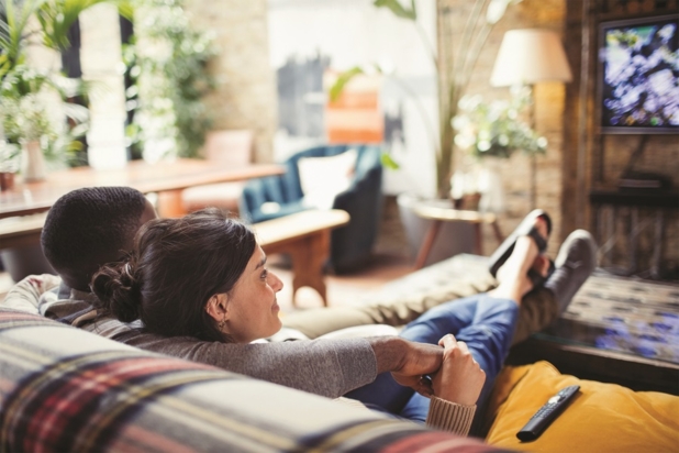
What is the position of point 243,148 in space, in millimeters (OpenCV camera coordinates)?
(-885, -713, 5992)

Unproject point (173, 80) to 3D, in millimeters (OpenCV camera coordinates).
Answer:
(-1546, -1352, 6047)

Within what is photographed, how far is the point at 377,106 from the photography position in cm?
530

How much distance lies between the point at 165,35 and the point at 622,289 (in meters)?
4.68

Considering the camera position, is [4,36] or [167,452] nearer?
[167,452]

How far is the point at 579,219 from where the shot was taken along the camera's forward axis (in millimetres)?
4273

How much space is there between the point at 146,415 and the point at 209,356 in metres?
0.42

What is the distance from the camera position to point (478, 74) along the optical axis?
182 inches

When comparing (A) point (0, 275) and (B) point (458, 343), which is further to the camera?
(A) point (0, 275)

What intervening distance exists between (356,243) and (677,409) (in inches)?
138

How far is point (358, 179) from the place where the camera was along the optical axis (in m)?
4.79

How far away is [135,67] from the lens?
6090 mm

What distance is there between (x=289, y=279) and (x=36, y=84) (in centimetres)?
216

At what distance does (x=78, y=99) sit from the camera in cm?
588

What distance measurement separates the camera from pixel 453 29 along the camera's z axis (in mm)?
4695

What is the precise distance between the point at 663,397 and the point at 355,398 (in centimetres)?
72

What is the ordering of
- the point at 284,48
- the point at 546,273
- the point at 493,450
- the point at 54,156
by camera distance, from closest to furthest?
the point at 493,450 → the point at 546,273 → the point at 54,156 → the point at 284,48

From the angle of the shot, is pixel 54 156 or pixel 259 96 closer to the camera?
pixel 54 156

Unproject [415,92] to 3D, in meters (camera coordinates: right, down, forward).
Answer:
(0.60, -1.04, 5.08)

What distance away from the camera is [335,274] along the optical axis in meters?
4.91

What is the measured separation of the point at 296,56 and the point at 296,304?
8.18 ft

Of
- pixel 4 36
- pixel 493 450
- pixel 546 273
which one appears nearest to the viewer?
pixel 493 450

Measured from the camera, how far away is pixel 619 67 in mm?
3967
